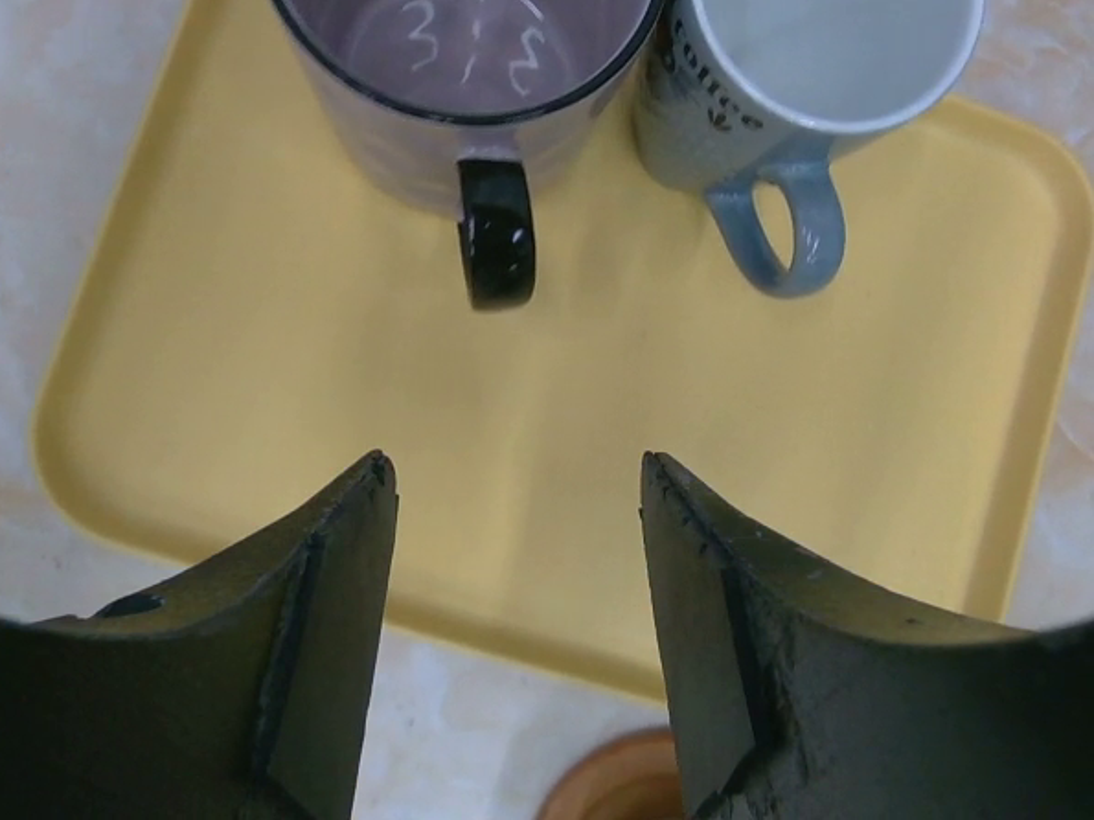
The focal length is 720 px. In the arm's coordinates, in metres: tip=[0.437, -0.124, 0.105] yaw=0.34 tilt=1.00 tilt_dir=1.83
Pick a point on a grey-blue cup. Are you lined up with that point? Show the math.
Grey-blue cup: pixel (797, 48)
Where the gripper would land if it went straight down: (493, 471)
Offset right in the image ~ 0.089 m
Offset up in the image ~ 0.126 m
Image right, in the arm's axes = (cos(yaw), sin(yaw)) = (cos(0.34), sin(0.34)) = (0.943, 0.333)
Image up, in the arm's axes = (-sin(yaw), cos(yaw)) = (-0.333, 0.943)
Move = offset right * image right + offset up * image up = 0.089 * (0.943, 0.333) + 0.126 * (-0.333, 0.943) = (0.042, 0.148) m
New position = tip + move = (0.437, -0.124) + (0.042, 0.148) = (0.479, 0.024) m
Distance to move = sqrt(0.042**2 + 0.148**2) = 0.154 m
Lined up (within 0.02 m)? 0.154 >= 0.02, so no
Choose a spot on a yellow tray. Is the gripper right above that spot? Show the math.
Yellow tray: pixel (274, 324)
Where the gripper would land if it went straight down: (493, 471)
Offset right in the image ~ -0.069 m
Offset up in the image ~ 0.046 m
Image right, in the arm's axes = (cos(yaw), sin(yaw)) = (cos(0.34), sin(0.34)) = (0.943, 0.333)
Image up, in the arm's axes = (-sin(yaw), cos(yaw)) = (-0.333, 0.943)
Move = offset right * image right + offset up * image up = -0.069 * (0.943, 0.333) + 0.046 * (-0.333, 0.943) = (-0.080, 0.020) m
New position = tip + move = (0.437, -0.124) + (-0.080, 0.020) = (0.357, -0.104) m
Distance to move = sqrt((-0.080)**2 + 0.020**2) = 0.082 m
Lined up (within 0.02 m)? 0.082 >= 0.02, so no
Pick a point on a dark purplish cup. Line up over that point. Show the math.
Dark purplish cup: pixel (466, 57)
Where the gripper would land if it went straight down: (493, 471)
Offset right in the image ~ -0.010 m
Offset up in the image ~ 0.132 m
Image right, in the arm's axes = (cos(yaw), sin(yaw)) = (cos(0.34), sin(0.34)) = (0.943, 0.333)
Image up, in the arm's axes = (-sin(yaw), cos(yaw)) = (-0.333, 0.943)
Move = offset right * image right + offset up * image up = -0.010 * (0.943, 0.333) + 0.132 * (-0.333, 0.943) = (-0.053, 0.121) m
New position = tip + move = (0.437, -0.124) + (-0.053, 0.121) = (0.384, -0.003) m
Distance to move = sqrt((-0.053)**2 + 0.121**2) = 0.132 m
Already lined up (within 0.02 m)? 0.132 >= 0.02, so no
